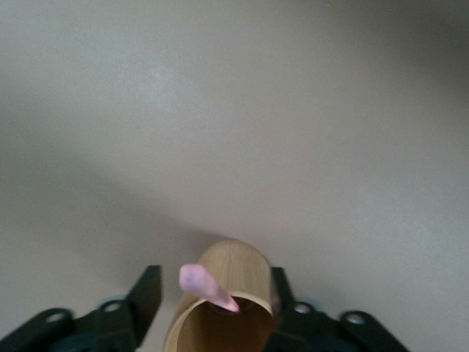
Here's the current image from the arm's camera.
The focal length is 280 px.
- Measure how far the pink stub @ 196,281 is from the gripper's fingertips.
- Around 0.075 m.
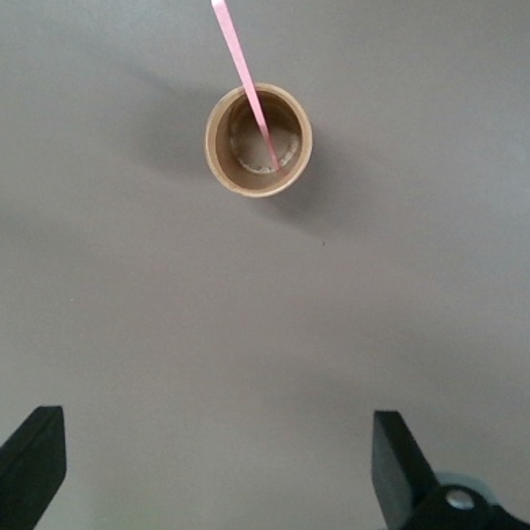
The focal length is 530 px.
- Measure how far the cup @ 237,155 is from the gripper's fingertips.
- Around 0.371 m.
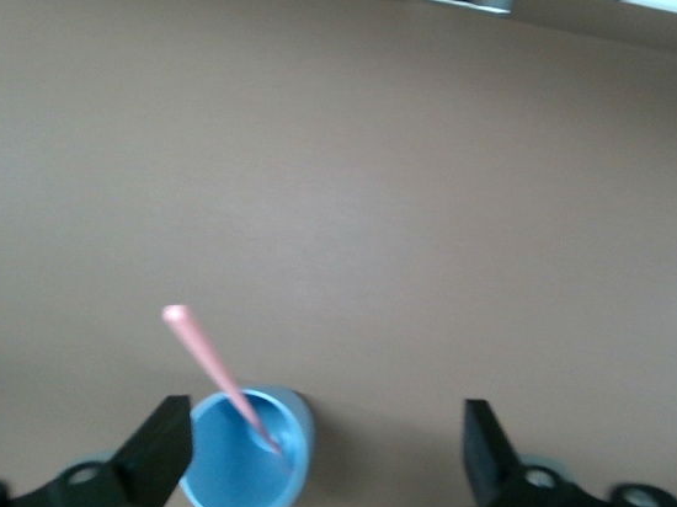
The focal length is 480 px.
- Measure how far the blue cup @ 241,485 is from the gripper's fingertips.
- Around 0.209 m.
